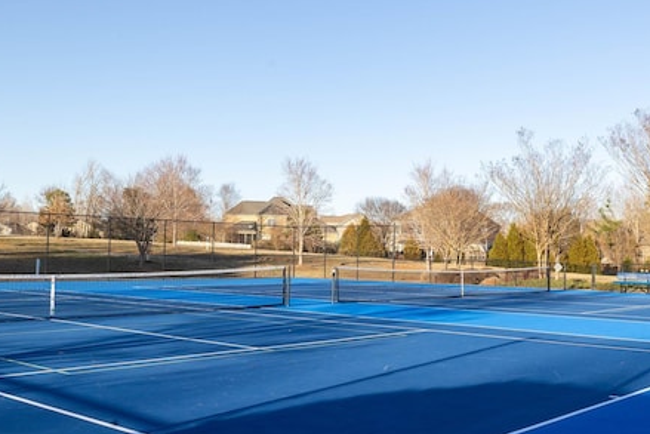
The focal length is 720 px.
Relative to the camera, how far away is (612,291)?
1262 inches

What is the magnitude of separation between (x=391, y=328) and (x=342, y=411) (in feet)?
28.8

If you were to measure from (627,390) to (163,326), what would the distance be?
1065cm

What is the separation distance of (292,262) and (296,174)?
1092 cm

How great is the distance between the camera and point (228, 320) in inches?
711

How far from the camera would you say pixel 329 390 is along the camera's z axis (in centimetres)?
921

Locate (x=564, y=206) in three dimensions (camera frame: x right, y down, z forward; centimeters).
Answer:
(1384, -60, 4073)

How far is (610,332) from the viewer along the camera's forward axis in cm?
1589

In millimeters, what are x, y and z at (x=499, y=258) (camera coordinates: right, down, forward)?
(11113, 2642, 45220)

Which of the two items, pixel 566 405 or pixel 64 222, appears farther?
pixel 64 222

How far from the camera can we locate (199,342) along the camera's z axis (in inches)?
545

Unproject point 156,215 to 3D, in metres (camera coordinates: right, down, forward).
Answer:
(-12.40, -0.11, 54.53)

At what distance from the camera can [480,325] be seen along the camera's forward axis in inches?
680

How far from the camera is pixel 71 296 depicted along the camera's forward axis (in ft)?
84.7

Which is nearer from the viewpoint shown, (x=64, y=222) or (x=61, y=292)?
(x=61, y=292)

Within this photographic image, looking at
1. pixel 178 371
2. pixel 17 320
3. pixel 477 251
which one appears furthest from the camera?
pixel 477 251

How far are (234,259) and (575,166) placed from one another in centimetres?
2229

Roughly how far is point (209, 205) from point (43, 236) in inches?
1023

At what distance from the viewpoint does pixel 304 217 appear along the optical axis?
2199 inches

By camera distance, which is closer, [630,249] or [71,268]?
[71,268]

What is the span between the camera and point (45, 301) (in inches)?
926

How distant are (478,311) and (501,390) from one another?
38.9 ft

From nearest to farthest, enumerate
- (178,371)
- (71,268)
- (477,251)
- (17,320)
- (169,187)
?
(178,371) < (17,320) < (71,268) < (477,251) < (169,187)
